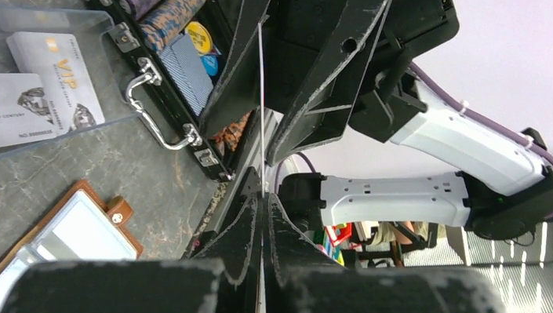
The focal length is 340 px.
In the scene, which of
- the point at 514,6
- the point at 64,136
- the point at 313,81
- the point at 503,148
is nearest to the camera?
the point at 313,81

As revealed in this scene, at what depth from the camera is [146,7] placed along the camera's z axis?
0.375 metres

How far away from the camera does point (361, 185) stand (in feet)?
1.624

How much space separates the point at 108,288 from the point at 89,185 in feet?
1.057

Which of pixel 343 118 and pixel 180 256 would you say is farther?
pixel 180 256

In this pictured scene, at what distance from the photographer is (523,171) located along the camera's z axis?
38.4 cm

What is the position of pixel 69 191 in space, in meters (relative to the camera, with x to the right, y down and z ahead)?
(-0.182, 0.031, 0.292)

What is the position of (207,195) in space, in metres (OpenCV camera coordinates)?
(-0.102, 0.058, 0.498)

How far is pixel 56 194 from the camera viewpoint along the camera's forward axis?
0.286 meters

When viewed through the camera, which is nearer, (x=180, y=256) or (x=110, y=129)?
(x=110, y=129)

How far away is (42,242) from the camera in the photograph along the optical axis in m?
0.260

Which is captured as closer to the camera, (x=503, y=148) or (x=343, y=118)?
(x=343, y=118)

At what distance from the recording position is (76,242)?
0.284 metres

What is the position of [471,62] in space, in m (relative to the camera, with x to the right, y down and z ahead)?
(0.372, -0.180, 0.653)

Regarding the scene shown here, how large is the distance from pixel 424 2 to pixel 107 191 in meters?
0.330

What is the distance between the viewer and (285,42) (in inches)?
9.08

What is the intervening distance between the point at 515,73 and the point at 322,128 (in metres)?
0.615

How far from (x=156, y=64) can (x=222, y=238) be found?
0.338 m

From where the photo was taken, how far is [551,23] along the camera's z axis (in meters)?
0.597

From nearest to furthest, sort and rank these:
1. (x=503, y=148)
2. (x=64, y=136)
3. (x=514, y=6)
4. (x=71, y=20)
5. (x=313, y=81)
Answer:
(x=313, y=81)
(x=64, y=136)
(x=71, y=20)
(x=503, y=148)
(x=514, y=6)

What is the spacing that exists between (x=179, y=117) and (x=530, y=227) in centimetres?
45.6

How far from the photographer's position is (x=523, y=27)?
0.607m

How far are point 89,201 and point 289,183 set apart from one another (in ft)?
0.957
